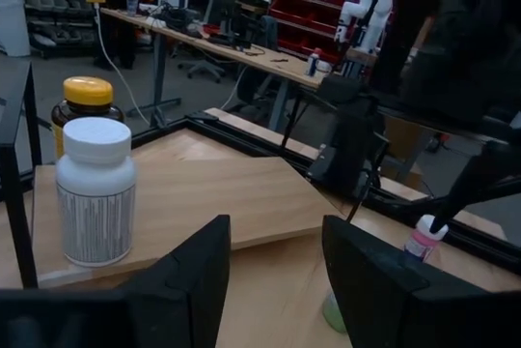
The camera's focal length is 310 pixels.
> What is wider in real life, the white bottle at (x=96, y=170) or the yellow cap at (x=88, y=91)?
the white bottle
> In camera terms, the target is the white bottle at (x=96, y=170): what left/right, up/down and forward/back move should the yellow cap at (x=88, y=91) make to get there?
1.6 inches right, 3.2 inches down, 2.4 inches back
> To get the white cap at (x=96, y=135) to the horizontal middle of the wrist-camera image, which way does it need to be moved sideways?
right
